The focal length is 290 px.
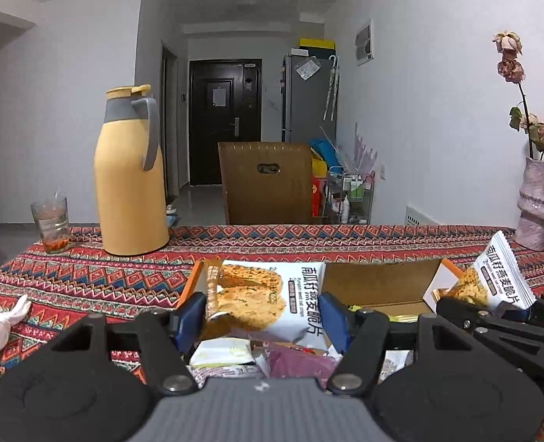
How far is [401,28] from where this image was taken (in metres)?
1.36

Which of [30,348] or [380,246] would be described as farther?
[380,246]

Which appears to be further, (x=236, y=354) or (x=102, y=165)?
(x=102, y=165)

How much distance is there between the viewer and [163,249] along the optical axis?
1.714ft

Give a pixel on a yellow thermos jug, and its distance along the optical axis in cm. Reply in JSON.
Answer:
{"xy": [129, 177], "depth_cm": 45.0}

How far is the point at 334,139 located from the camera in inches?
115.95

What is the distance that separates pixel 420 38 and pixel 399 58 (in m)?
0.26

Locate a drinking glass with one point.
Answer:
[51,224]

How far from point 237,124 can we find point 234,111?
0.23 m

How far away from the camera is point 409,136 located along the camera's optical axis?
58.35 inches

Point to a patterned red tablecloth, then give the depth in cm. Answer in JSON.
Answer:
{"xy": [94, 278], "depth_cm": 39.7}

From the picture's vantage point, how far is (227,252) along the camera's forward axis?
20.40 inches

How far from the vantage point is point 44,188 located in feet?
7.75

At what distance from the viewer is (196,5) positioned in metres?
3.02

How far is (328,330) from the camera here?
0.12 meters

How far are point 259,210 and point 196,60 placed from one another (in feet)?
13.21

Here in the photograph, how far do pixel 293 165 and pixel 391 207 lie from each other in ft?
2.95

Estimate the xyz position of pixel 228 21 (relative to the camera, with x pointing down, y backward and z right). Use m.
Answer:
(-3.053, -3.629, -0.633)

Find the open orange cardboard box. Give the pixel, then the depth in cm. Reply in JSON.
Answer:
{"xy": [381, 286], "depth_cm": 34.9}

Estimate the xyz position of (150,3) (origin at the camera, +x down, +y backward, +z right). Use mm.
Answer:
(-2247, -2154, -1221)

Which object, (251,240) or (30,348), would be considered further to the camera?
(251,240)

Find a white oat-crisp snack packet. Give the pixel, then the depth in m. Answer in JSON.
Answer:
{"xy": [268, 298], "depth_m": 0.146}
